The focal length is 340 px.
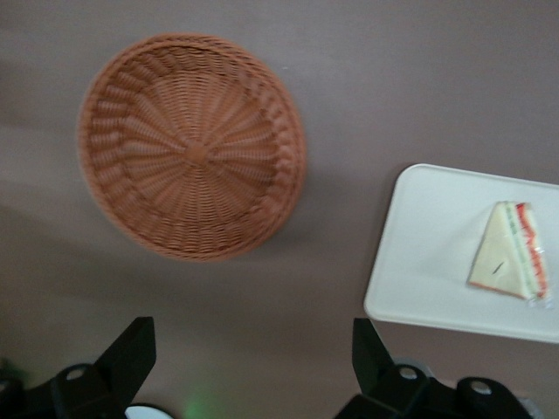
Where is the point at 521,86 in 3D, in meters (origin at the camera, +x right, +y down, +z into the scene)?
(0.328, -0.174, 0.461)

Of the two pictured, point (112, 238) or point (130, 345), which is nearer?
point (130, 345)

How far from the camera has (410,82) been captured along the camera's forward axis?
1.509ft

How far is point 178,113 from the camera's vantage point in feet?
1.506

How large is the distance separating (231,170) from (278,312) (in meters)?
0.253

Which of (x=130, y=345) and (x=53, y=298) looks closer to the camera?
(x=130, y=345)

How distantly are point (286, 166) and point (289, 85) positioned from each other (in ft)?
0.366

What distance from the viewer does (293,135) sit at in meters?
0.426

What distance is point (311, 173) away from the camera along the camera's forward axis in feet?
1.635

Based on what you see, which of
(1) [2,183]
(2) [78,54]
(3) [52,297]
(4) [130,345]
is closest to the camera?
(4) [130,345]

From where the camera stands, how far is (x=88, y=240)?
533mm

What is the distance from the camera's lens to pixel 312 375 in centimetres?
61.4

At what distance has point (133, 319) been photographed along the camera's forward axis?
57.8 cm

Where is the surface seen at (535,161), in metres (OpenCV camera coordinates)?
(0.371, -0.076, 0.492)

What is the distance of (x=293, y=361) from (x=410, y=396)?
555 mm

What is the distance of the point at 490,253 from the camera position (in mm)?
534

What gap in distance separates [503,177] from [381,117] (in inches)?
8.11

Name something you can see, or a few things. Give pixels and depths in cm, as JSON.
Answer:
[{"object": "tray", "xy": [428, 262], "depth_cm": 54.0}, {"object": "basket", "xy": [192, 144], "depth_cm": 47.0}, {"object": "sandwich", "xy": [511, 251], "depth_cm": 52.4}]
